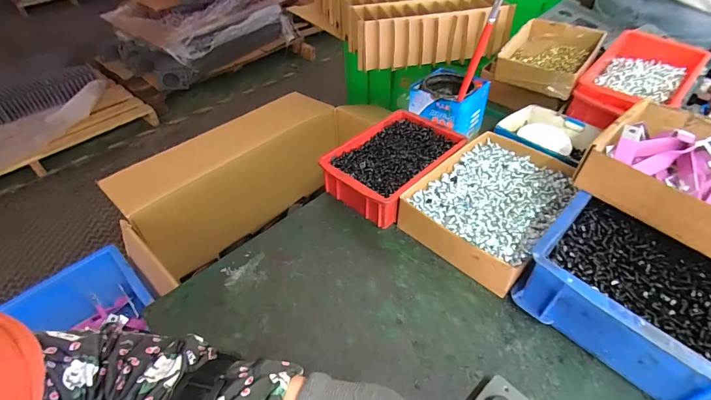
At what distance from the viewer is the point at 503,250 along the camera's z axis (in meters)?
0.413

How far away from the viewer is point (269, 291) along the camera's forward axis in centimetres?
43.3

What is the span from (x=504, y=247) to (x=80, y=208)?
2089 millimetres

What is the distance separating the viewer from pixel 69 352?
0.276 m

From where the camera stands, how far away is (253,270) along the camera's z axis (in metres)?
0.455

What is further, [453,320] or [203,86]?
[203,86]

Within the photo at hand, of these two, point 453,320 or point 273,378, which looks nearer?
point 273,378

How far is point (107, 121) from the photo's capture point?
7.118 feet

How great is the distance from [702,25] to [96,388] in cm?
133.0

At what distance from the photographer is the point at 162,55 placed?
2372 mm

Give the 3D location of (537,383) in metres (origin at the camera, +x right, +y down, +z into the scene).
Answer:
(0.175, 0.176, 0.358)

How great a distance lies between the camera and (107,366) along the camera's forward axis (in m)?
0.289

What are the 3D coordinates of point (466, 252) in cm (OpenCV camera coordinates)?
(12.6, 6.0, 42.5)

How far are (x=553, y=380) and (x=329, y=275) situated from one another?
255 millimetres

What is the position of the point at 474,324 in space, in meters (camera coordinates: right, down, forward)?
(0.128, 0.134, 0.401)

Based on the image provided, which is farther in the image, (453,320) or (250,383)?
(453,320)

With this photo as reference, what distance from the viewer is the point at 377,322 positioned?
0.402 meters

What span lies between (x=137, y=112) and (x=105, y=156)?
0.365 meters

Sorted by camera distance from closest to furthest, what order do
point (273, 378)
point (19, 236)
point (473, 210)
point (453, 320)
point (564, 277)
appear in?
point (273, 378), point (564, 277), point (453, 320), point (473, 210), point (19, 236)

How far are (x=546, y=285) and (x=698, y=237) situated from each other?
0.496 ft

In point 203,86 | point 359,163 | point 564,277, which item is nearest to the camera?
point 564,277

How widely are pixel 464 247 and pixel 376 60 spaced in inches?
19.35

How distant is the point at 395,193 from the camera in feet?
1.531
